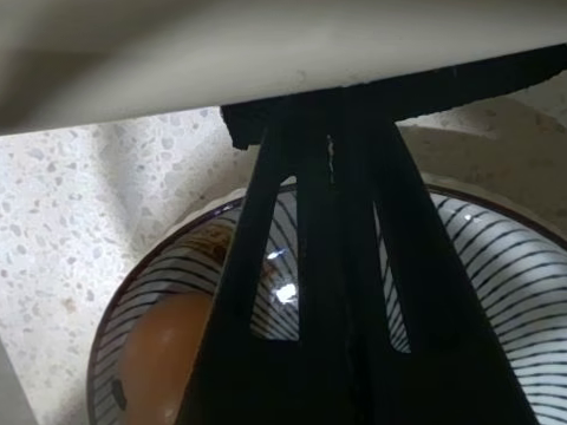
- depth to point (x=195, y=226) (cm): 22.6
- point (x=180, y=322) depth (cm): 23.6
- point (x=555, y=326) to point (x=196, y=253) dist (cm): 11.0
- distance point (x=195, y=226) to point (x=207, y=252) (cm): 2.0
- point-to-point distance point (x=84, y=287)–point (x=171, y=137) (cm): 6.9
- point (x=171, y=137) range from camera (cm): 24.3
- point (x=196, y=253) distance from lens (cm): 24.4
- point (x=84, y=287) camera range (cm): 27.2
